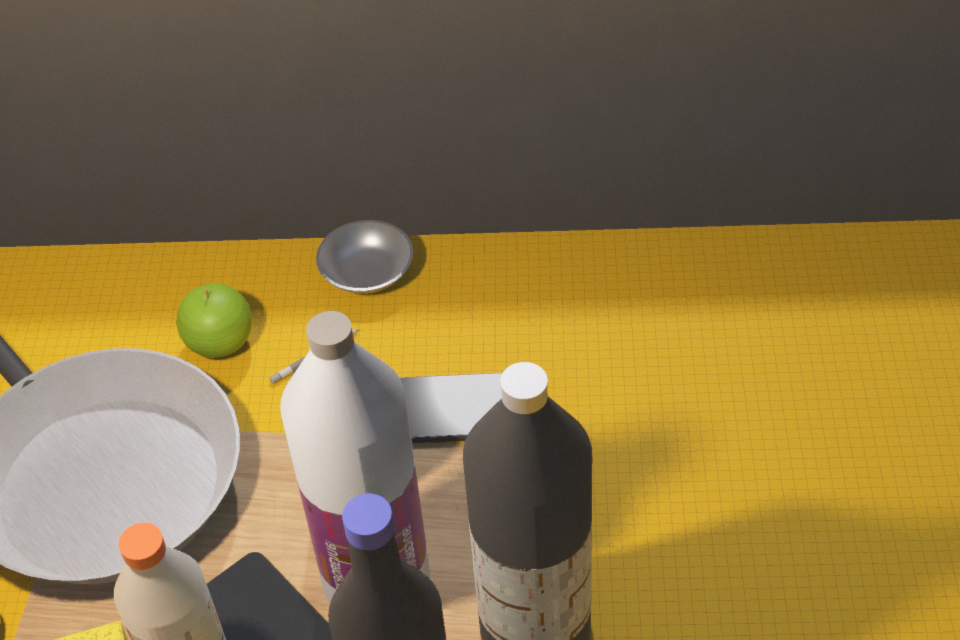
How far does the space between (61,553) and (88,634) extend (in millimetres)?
114

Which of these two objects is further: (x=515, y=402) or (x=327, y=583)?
(x=327, y=583)

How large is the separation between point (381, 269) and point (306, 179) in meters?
0.316

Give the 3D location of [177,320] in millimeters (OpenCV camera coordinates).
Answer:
(-274, 0, 1392)

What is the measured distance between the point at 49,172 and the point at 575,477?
95.4 cm

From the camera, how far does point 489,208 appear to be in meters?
1.785

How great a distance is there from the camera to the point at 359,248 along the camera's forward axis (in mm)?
1494

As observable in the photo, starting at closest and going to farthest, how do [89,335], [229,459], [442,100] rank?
[229,459] < [89,335] < [442,100]

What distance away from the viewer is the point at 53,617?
1245 mm

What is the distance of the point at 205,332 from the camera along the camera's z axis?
4.510 ft

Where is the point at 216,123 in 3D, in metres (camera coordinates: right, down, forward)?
(-0.290, -0.216, 1.690)

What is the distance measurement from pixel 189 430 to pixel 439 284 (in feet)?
0.905

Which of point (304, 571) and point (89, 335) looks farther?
point (89, 335)

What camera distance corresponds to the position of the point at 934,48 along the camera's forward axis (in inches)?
63.11

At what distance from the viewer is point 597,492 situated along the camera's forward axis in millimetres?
1299

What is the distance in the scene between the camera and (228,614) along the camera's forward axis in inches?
48.40

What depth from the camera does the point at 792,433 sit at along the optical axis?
132.9cm
